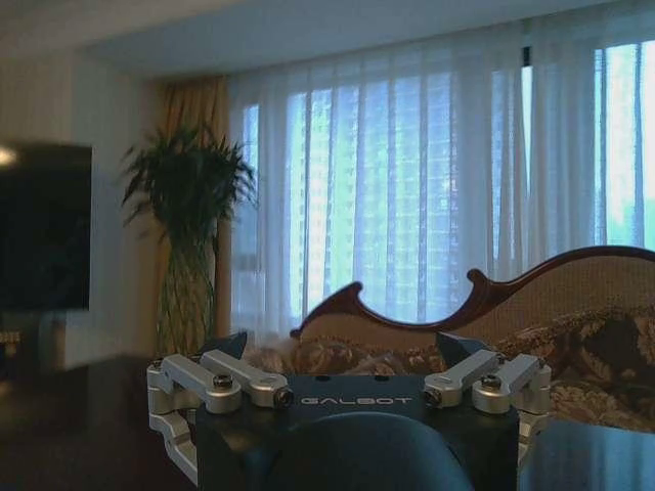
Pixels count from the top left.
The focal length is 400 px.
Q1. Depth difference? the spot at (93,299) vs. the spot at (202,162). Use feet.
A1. 2.0ft

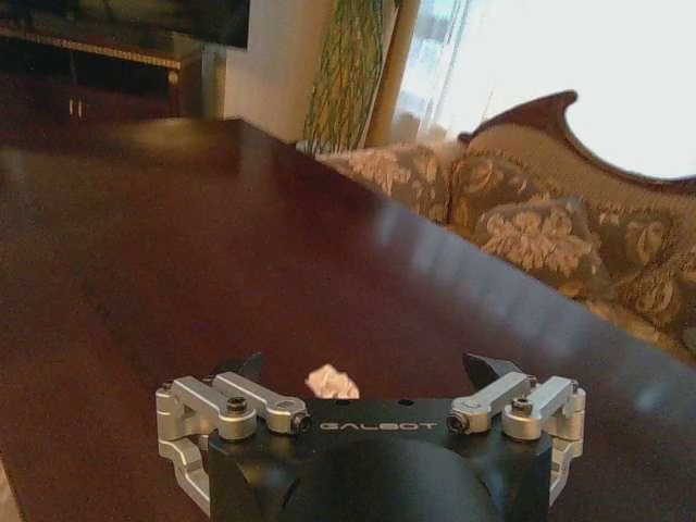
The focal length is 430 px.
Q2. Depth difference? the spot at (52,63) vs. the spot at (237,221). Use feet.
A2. 5.0ft

